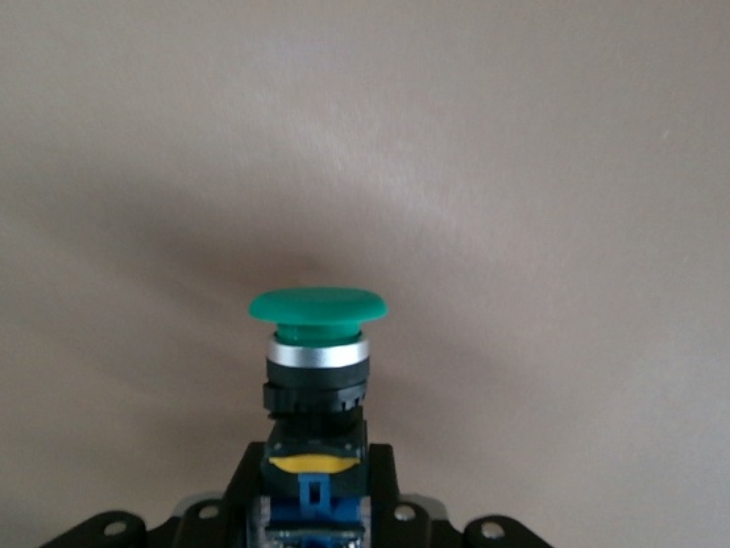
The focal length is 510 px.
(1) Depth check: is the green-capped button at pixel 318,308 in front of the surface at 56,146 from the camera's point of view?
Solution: Yep
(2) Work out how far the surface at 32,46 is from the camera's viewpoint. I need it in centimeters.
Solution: 18.7
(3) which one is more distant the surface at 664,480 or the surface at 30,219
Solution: surface at 664,480
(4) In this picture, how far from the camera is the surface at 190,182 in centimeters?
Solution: 19.8
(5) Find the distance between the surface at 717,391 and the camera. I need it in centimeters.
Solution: 22.9
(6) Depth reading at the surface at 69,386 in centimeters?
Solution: 20.5
